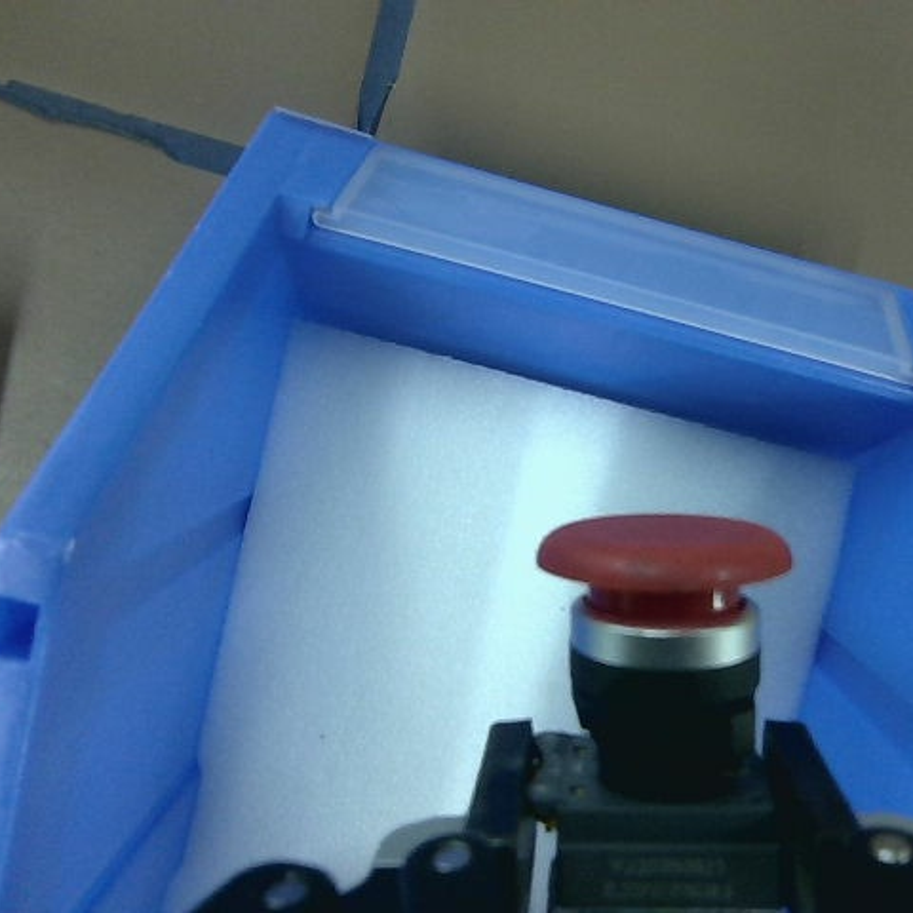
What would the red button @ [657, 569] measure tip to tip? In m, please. 0.038
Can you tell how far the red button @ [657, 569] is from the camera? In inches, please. 5.4
